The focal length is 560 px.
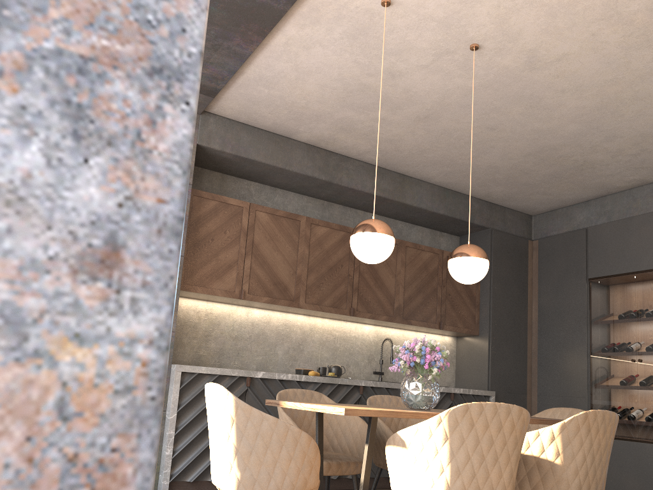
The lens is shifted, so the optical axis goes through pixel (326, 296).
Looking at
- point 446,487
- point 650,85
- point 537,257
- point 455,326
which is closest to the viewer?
point 446,487

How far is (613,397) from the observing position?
553 centimetres

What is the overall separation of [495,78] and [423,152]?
1.30 meters

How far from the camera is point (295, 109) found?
4550 millimetres

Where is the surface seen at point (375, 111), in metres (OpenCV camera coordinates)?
(0.39, -1.48, 4.50)

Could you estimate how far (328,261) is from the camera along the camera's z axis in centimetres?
531

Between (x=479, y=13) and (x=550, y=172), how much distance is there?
254 cm

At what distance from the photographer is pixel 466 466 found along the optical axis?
2123 millimetres

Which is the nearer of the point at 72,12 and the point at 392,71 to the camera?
the point at 72,12

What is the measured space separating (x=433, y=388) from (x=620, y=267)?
12.1 ft

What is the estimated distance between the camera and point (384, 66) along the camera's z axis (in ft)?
12.7

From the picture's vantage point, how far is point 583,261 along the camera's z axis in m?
6.01

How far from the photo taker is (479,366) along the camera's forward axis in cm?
614

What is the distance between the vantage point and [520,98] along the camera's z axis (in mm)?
4158

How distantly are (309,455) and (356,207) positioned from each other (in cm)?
394

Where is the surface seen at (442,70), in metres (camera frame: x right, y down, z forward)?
(0.80, -1.55, 3.87)

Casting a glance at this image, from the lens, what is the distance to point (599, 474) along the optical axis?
2506 millimetres

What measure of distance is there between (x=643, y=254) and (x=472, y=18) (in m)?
3.33

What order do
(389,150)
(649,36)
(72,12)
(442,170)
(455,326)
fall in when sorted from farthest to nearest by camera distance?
1. (455,326)
2. (442,170)
3. (389,150)
4. (649,36)
5. (72,12)

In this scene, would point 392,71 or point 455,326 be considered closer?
point 392,71

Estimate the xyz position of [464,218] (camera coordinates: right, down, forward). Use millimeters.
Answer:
(1497, -847, 6106)

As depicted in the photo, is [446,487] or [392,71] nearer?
[446,487]

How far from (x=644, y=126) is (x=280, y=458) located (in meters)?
3.98
